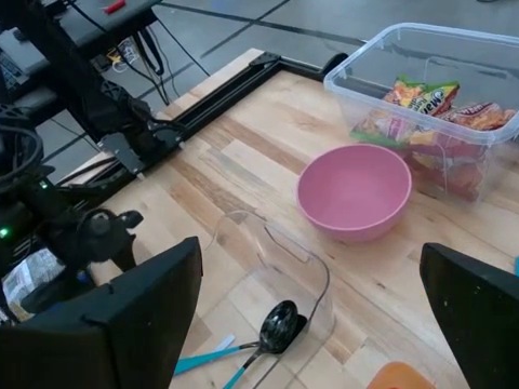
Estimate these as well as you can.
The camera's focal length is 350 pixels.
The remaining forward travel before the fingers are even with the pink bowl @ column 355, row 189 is 0.397 m.
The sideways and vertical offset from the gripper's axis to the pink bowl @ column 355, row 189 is 0.098 m right and 0.118 m down.
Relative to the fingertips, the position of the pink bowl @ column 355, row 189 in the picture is higher.
